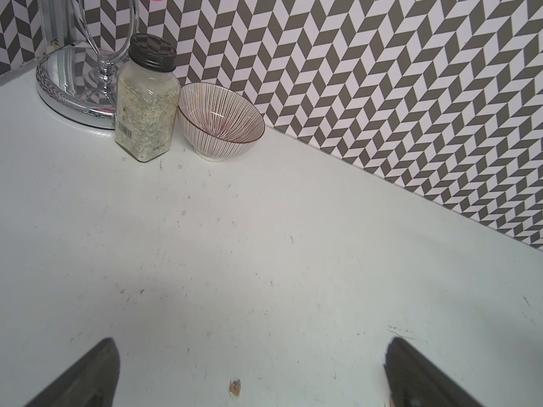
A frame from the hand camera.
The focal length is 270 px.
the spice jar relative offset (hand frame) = Left by 0.09 metres, up by 0.06 metres, forward by 0.22 metres.
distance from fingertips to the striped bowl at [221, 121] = 0.33 metres.
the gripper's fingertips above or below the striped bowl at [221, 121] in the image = Below.
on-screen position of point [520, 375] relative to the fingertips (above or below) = Below.
